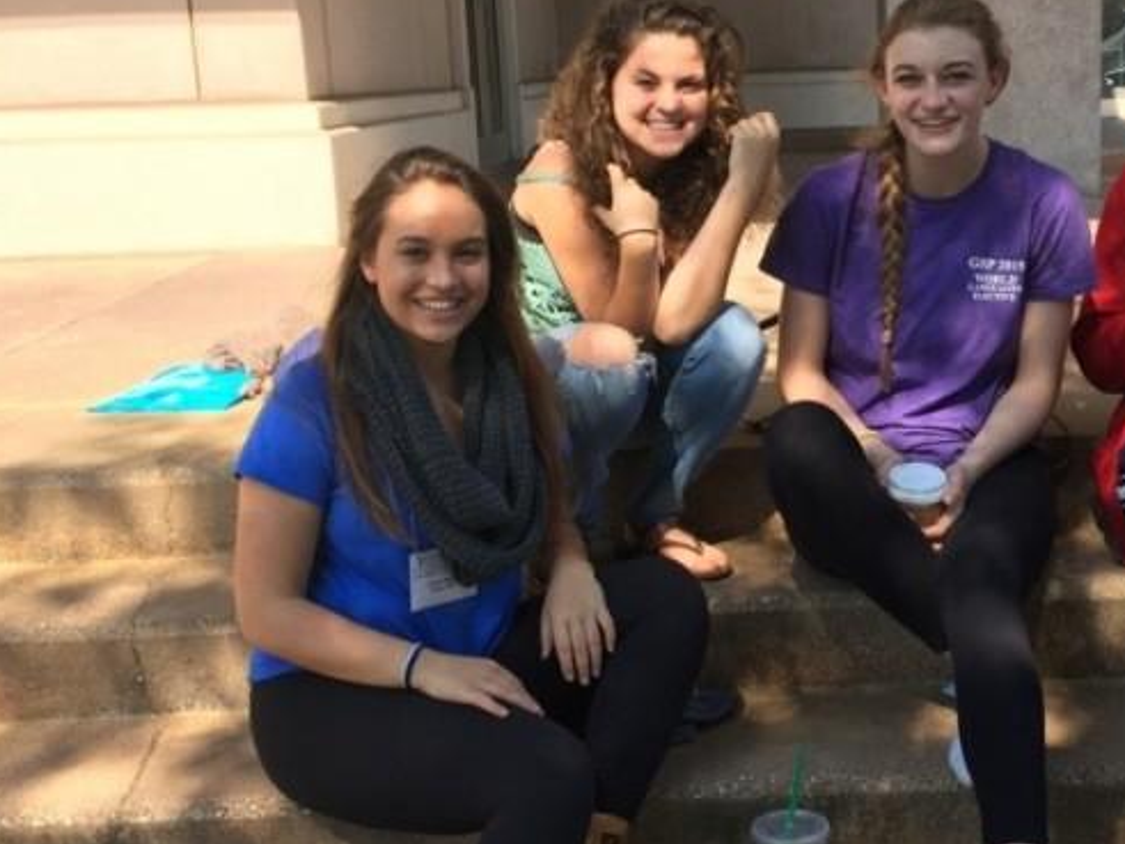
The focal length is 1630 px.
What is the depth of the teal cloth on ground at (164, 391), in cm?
386.3
